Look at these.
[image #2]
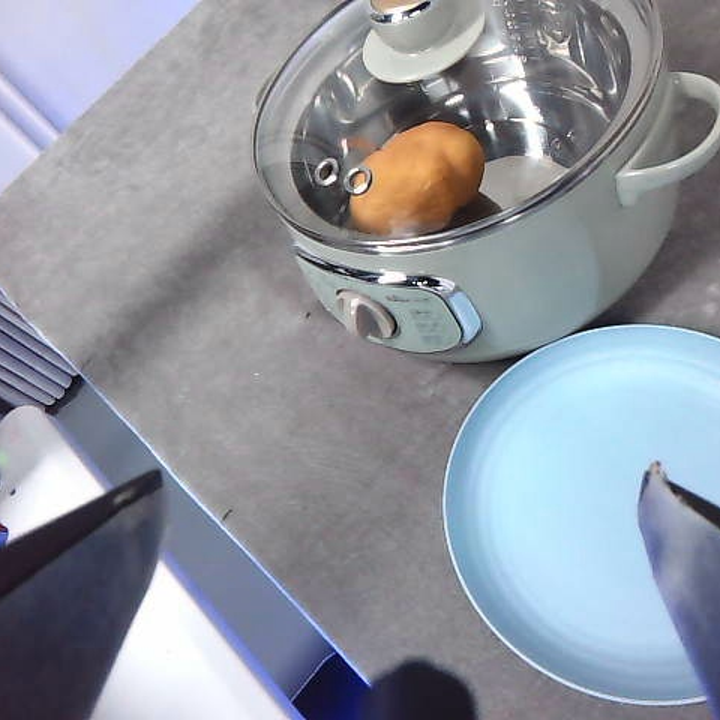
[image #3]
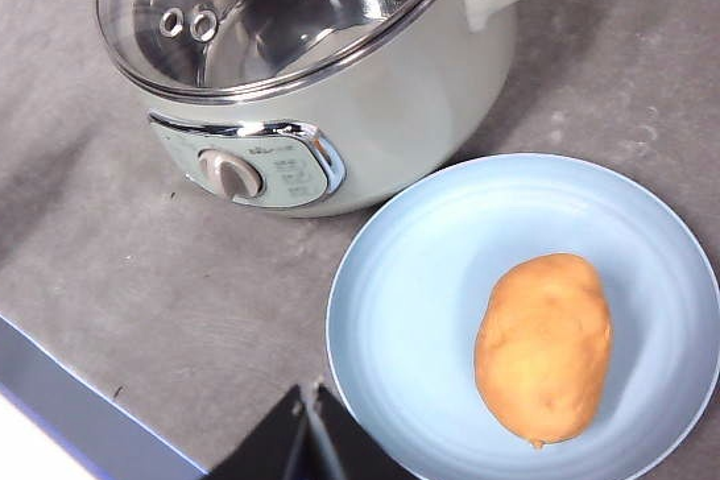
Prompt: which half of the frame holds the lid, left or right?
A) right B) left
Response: B

